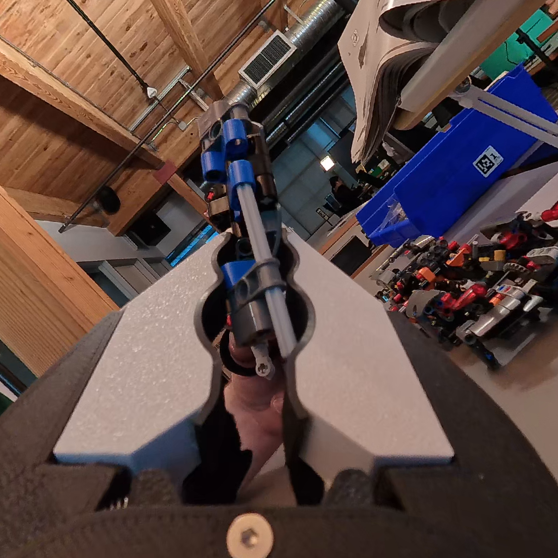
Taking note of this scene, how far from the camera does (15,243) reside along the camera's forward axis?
797mm

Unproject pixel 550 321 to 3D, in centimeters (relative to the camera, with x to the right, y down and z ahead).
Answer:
(17.0, 2.6, 26.0)

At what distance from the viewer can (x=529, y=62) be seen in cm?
221.4

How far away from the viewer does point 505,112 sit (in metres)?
0.389

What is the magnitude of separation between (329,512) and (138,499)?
0.028 metres

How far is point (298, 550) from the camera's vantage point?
4.9cm

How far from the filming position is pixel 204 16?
4201 millimetres

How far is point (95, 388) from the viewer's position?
0.072 meters

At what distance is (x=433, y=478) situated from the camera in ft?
0.206

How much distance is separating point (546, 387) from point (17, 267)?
0.908m

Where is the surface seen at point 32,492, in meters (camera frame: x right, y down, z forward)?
(-0.037, 0.032, 0.056)

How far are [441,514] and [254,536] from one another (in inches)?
1.07

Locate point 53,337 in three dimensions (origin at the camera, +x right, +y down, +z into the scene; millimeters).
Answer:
(-488, 124, 799)

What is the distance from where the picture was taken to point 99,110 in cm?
392.1

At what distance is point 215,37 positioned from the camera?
15.296 feet
